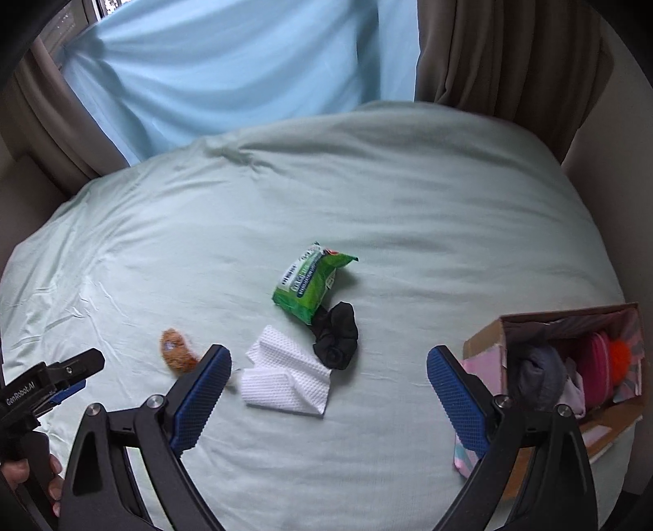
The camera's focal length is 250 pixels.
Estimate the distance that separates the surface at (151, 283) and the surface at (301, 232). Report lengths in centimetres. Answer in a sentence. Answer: My estimate is 27.9 cm.
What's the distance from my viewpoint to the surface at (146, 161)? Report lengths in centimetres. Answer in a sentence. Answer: It's 56.4 cm away.
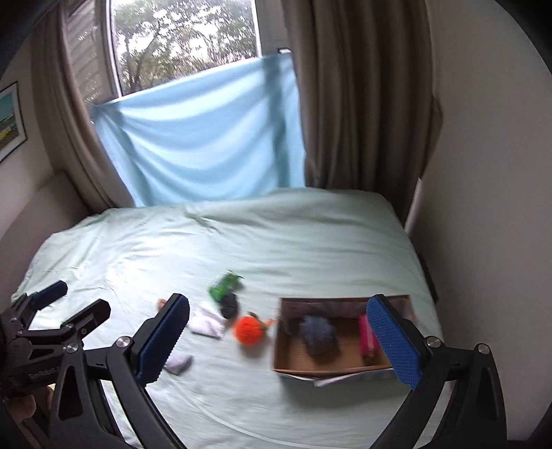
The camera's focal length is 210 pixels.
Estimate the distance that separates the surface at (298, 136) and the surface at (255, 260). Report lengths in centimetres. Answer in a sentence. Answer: My estimate is 64.6 cm.
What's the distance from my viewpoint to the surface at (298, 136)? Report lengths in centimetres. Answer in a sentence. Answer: It's 94.3 cm away.
